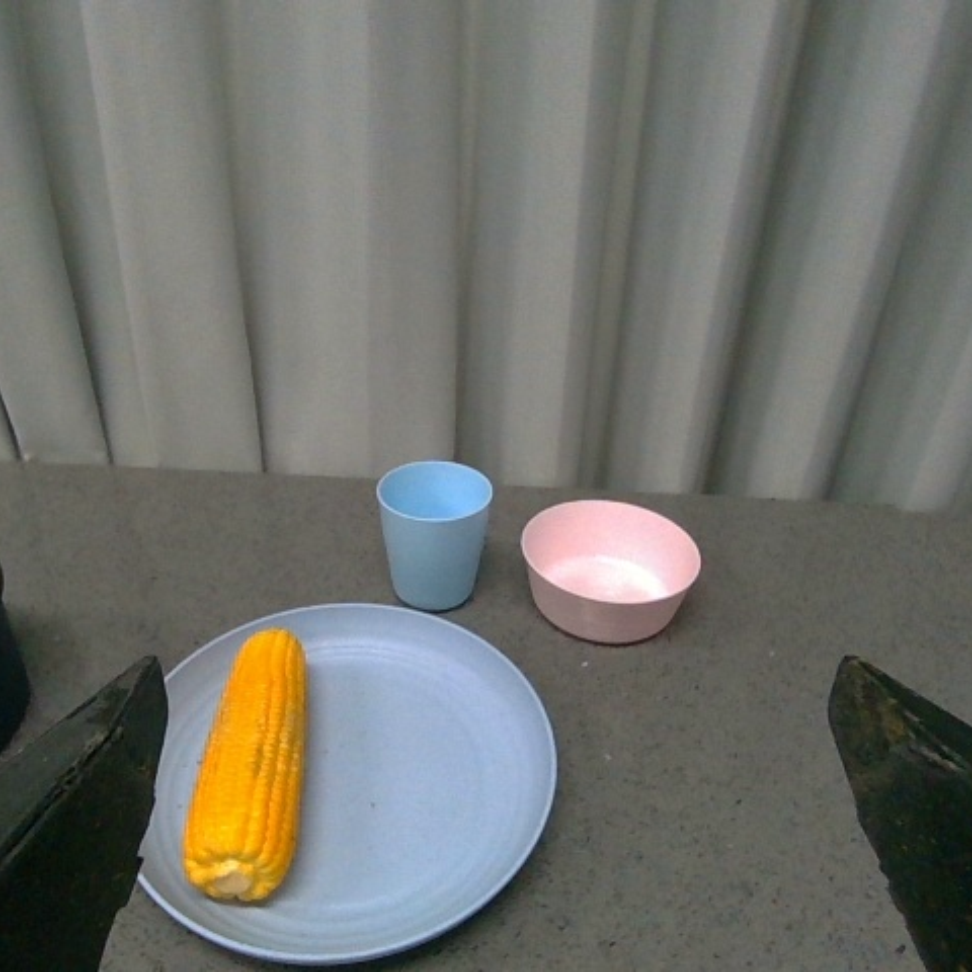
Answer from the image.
Gripper direction (vertical, image) to get away from the corn: up.
In this photo, the way the plate at (x=416, y=768) must go, left or right, to reach the corn is left.
